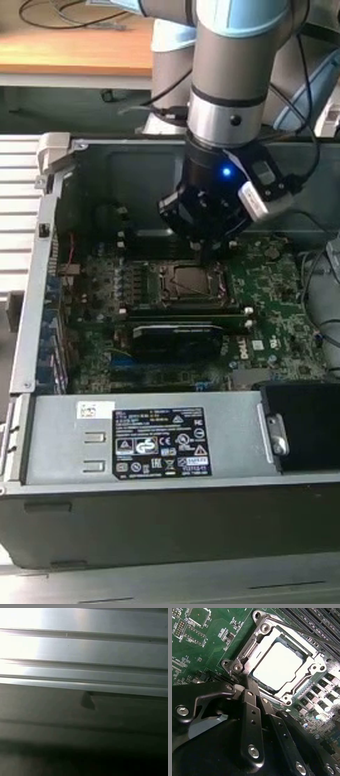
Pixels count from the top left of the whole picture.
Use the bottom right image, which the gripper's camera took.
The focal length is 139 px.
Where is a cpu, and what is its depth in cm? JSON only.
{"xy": [277, 665], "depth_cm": 14.7}
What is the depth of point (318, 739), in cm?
21.6
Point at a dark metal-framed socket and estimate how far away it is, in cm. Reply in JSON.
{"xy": [242, 655], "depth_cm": 14.2}
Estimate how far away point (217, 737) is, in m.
0.071
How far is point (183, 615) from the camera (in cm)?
12.8
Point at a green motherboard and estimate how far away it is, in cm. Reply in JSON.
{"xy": [207, 649], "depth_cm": 14.4}
